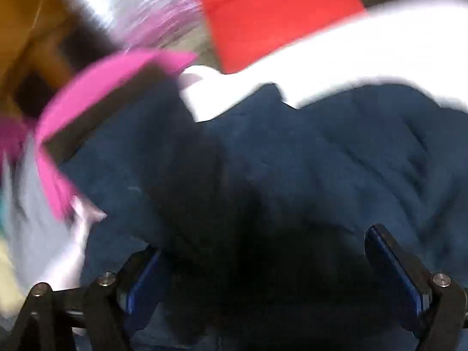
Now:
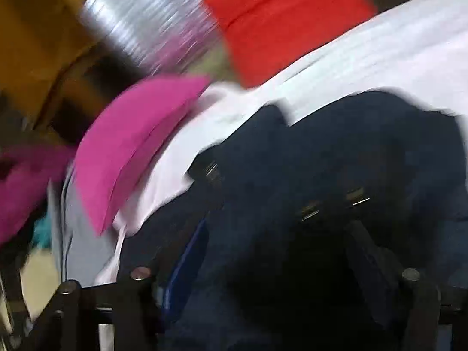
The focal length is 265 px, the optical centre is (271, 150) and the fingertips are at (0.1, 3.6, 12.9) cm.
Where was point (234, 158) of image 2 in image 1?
[227, 137]
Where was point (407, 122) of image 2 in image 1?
[428, 115]
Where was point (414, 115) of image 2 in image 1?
[433, 108]
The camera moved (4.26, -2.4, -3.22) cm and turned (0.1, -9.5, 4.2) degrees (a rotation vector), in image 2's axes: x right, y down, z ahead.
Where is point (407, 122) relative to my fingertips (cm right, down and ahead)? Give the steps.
Same point in image 1: (428, 115)
Lens distortion: too large to triangulate
Depth ~ 19.5 cm
Right of the camera ~ 11.1 cm
Down from the camera ~ -2.3 cm
Offset = (right, down, depth) - fingertips = (11.1, -2.3, 19.5) - (0.1, 3.6, 12.9) = (11.0, -5.9, 6.6) cm
If I closed now, would that point be between the fingertips? no
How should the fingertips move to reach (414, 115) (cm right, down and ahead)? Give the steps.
Same point in image 1: (433, 108)
Lens distortion: too large to triangulate
Depth ~ 19.6 cm
Right of the camera ~ 11.9 cm
Down from the camera ~ -3.0 cm
Offset = (right, down, depth) - fingertips = (11.9, -3.0, 19.6) - (0.1, 3.6, 12.9) = (11.8, -6.6, 6.7) cm
If I closed now, would that point be between the fingertips? no
